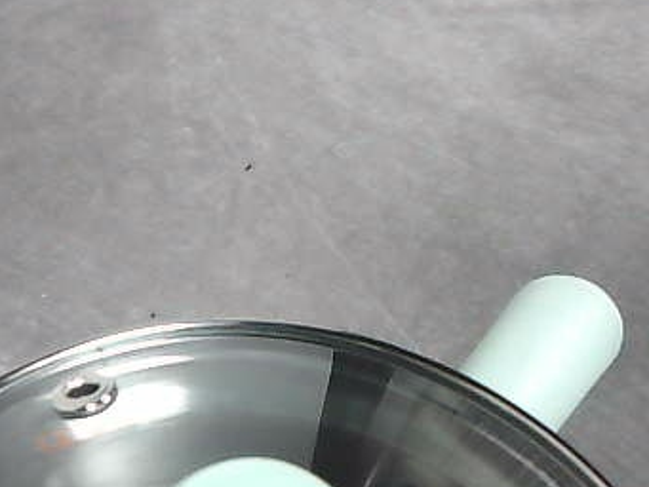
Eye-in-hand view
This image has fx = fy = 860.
What's the distance to the spot at pixel (463, 352) from the camera position?
Approx. 0.388 m
Range to the spot at pixel (31, 244)?
Approx. 0.411 m
Give me the depth of the spot at pixel (406, 185).
Approx. 0.477 m
